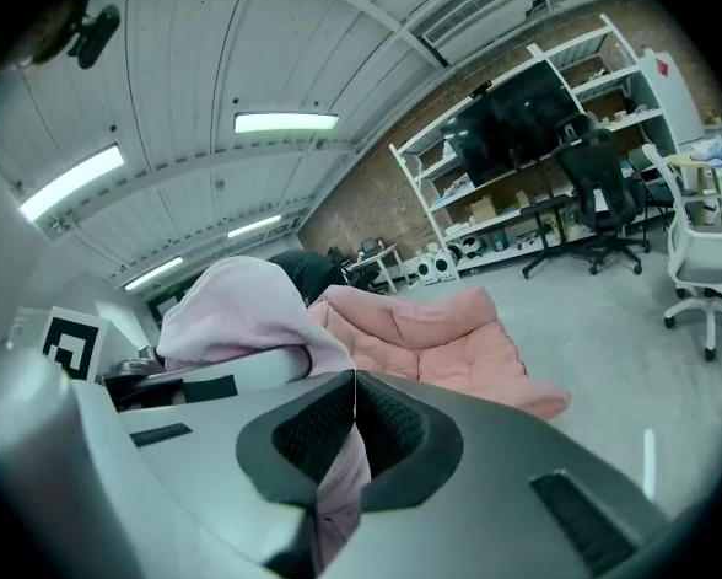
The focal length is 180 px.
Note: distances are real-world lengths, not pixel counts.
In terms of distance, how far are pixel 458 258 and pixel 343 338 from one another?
2.37 metres

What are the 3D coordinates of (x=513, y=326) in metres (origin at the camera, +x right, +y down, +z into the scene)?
(1.104, 0.271, 1.122)

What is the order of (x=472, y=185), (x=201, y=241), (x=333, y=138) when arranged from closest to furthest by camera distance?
1. (x=472, y=185)
2. (x=333, y=138)
3. (x=201, y=241)

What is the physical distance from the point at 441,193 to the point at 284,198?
311.5cm

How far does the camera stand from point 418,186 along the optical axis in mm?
2141

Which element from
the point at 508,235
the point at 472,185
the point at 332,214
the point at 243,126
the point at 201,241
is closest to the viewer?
the point at 243,126

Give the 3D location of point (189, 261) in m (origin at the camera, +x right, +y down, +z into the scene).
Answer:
(-3.738, -0.599, 3.174)

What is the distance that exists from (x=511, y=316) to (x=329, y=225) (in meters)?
4.21

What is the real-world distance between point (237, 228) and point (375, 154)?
297.3 centimetres

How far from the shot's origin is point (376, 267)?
12.683ft

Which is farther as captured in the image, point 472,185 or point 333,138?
point 333,138

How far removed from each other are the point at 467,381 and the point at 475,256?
6.902 feet

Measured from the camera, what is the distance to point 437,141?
2.07 m

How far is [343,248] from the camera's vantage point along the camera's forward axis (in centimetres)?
454.2

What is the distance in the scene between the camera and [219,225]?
3090 mm

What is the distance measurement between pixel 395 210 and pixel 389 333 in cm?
288.2

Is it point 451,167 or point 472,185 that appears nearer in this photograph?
point 472,185

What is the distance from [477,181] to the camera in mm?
1504

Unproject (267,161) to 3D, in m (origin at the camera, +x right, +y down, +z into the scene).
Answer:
(-1.407, -1.916, 2.279)

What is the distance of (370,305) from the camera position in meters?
0.81

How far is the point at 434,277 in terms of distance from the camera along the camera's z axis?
2608 millimetres

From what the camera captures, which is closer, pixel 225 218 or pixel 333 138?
pixel 333 138

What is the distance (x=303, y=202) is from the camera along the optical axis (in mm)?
4264
